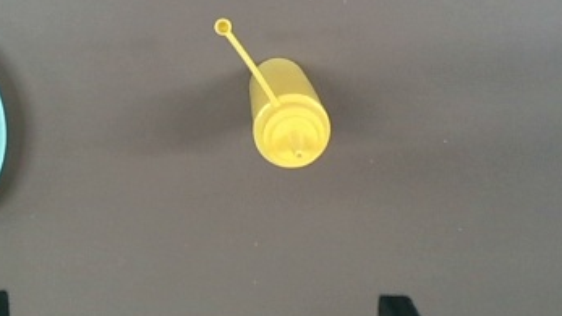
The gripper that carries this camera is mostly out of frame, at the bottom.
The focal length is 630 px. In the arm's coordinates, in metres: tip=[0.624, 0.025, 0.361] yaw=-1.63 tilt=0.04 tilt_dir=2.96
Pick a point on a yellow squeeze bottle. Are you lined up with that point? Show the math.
Yellow squeeze bottle: pixel (289, 114)
Spot straight below the gripper: (225, 83)
Error right in the image ≈ 0.041 m
Error up in the image ≈ 0.005 m (measured parallel to the ground, though from here the point appears below the landing spot)
Image right, in the arm's axes = (cos(yaw), sin(yaw)) = (cos(-1.63), sin(-1.63)) = (-0.059, -0.998)
Image up, in the arm's axes = (-sin(yaw), cos(yaw)) = (0.998, -0.059)
Move = error right × image right + error up × image up = 0.041 × (-0.059, -0.998) + 0.005 × (0.998, -0.059) = (0.003, -0.041) m
New position = tip + move = (0.624, 0.025) + (0.003, -0.041) = (0.627, -0.016) m
Distance to move = √(0.003² + (-0.041)²) = 0.041 m
Lined up (within 0.02 m)? 0.041 ≥ 0.02, so no
